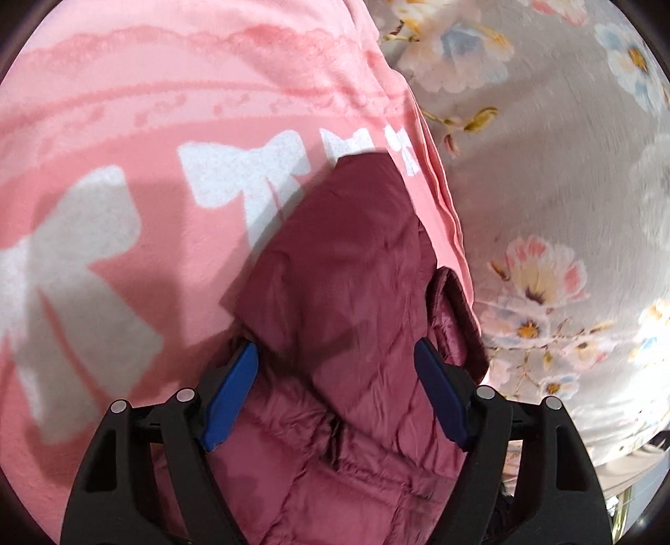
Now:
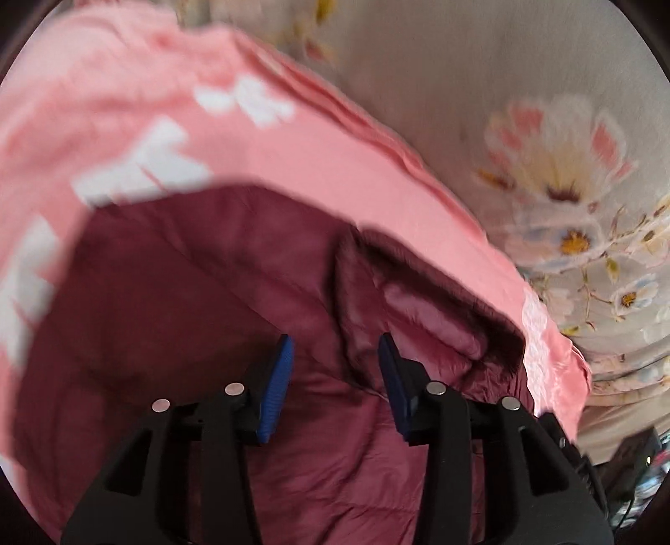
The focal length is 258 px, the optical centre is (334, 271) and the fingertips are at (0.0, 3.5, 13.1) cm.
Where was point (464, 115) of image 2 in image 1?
[504, 229]
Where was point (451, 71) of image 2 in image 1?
[513, 203]
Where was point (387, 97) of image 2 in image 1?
[469, 194]
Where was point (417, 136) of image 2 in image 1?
[470, 225]
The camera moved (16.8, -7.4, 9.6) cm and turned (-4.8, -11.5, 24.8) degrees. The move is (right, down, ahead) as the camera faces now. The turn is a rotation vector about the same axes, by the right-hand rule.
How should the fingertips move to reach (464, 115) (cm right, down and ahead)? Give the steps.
In image 1: (504, 229)
Lens distortion: too large to triangulate
Depth ~ 21.7 cm
Right of the camera ~ 14.1 cm
Down from the camera ~ -16.9 cm
Offset = (right, down, depth) - fingertips = (14.1, -16.9, 21.7) - (0.0, 3.5, 13.1) = (14.1, -20.4, 8.6) cm
Would the fingertips close on that exact spot? no
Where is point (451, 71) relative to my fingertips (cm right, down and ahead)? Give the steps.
In image 1: (513, 203)
Lens distortion: too large to triangulate
Depth ~ 18.1 cm
Right of the camera ~ 11.8 cm
Down from the camera ~ -20.1 cm
Offset = (right, down, depth) - fingertips = (11.8, -20.1, 18.1) - (0.0, 3.5, 13.1) = (11.8, -23.6, 5.0) cm
Would the fingertips close on that exact spot? no
